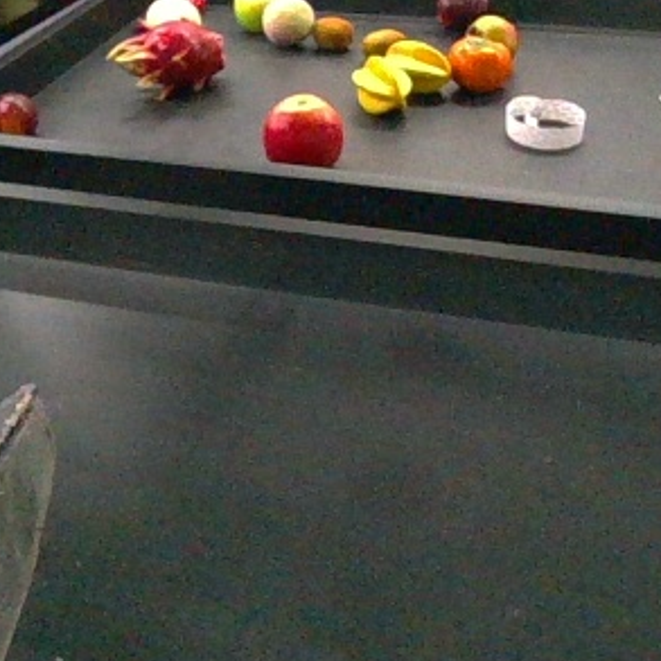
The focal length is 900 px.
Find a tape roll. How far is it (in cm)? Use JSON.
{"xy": [538, 122], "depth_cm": 110.9}
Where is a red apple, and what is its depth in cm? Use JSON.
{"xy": [303, 122], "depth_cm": 101.2}
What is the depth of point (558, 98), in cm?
122.3
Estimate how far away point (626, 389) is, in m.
0.721
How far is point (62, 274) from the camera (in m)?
0.870
